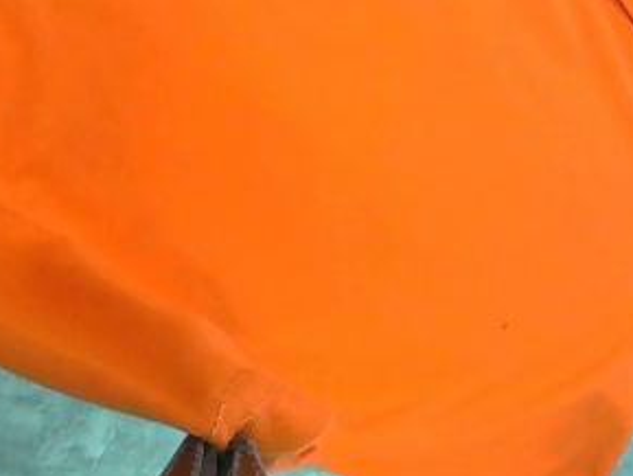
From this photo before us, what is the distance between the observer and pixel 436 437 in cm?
43.0

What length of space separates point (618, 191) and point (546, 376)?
108 mm

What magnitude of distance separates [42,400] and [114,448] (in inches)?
1.48

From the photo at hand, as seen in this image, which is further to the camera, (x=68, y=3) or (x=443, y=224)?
(x=443, y=224)

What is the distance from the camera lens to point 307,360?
36.3cm

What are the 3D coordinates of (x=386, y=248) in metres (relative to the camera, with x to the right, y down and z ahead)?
(0.030, 0.006, 0.381)

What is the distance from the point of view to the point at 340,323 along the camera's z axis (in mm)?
372

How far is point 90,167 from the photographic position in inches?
11.12

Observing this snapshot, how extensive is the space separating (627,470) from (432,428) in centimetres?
23.3

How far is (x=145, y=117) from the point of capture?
292 mm

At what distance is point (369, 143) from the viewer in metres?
0.36

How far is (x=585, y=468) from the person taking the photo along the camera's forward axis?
0.54 metres

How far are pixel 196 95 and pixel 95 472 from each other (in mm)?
142

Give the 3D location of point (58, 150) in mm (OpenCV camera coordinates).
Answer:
(-82, -28, 274)

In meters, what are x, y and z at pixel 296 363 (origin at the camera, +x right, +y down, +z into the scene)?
(-0.008, 0.053, 0.360)

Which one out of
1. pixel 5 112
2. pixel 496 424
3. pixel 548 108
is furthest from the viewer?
pixel 496 424

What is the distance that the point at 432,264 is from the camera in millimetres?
403

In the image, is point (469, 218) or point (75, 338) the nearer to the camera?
point (75, 338)

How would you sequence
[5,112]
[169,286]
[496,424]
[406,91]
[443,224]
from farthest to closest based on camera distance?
[496,424] > [443,224] > [406,91] > [169,286] > [5,112]

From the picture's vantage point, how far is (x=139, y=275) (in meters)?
0.30

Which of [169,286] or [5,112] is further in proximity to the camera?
[169,286]

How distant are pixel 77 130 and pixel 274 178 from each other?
8.3 cm

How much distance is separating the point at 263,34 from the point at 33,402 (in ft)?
0.50
